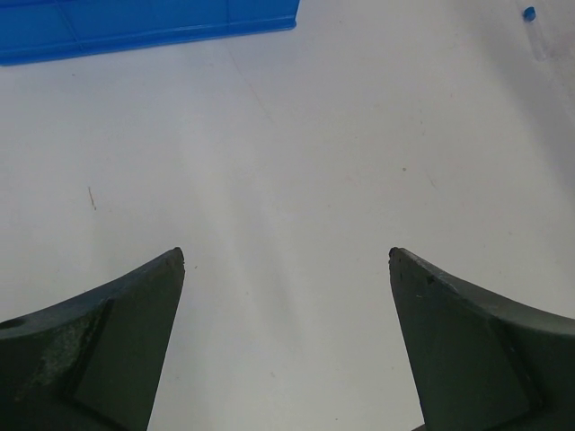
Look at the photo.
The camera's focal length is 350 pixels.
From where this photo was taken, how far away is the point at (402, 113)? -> About 43.1 cm.
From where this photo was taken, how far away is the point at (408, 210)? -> About 39.5 cm.
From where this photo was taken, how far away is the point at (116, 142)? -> About 36.5 cm.
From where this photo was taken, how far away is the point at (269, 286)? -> About 34.8 cm.
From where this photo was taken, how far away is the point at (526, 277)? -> About 39.6 cm.
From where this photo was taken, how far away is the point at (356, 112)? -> About 42.1 cm.
